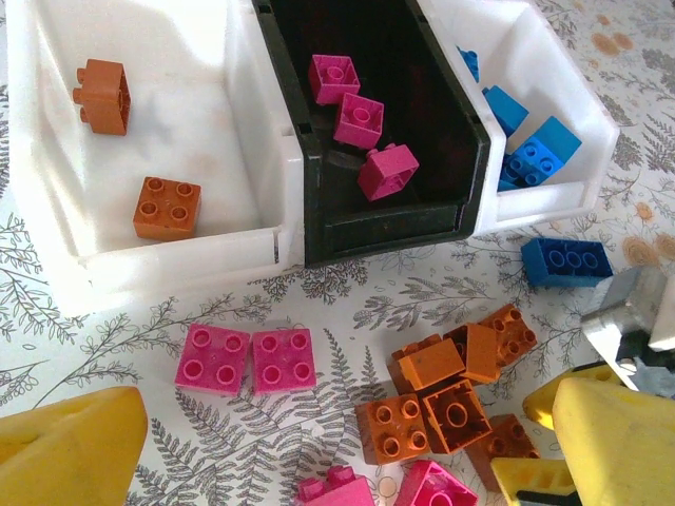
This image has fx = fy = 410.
To place a caption next to the pink brick at x=212, y=364 inside the gap between the pink brick at x=212, y=364 and the gripper, should it sit to the right or left of the pink brick at x=212, y=364?
a: right
b: left
a
If the arm drove the camera straight at either of the pink brick at x=212, y=364 or the blue brick at x=556, y=263 at the same speed, which would leave less time to stop before impact?
a: the pink brick
b: the blue brick
a
Suppose a gust pushed the orange lego at x=167, y=210 leftward in the camera's view. Would that bring it nearer to the blue brick at x=556, y=263 side to side?
a: yes
b: no
b
A list of the two items meant to run from right to left was accidentally written left to right. Which item heads that mistaken list, the pink brick at x=212, y=364 or the orange brick at x=392, y=431?
a: the pink brick
b: the orange brick
a
A crop window starts centred on the image; to move it farther from the orange lego at x=167, y=210, should it slide right or left?
a: right
b: left
a
To avoid crossing, the arm entering from the image's left edge should take which object, the blue brick at x=556, y=263 or the orange brick at x=392, y=431?
a: the blue brick
b: the orange brick
b
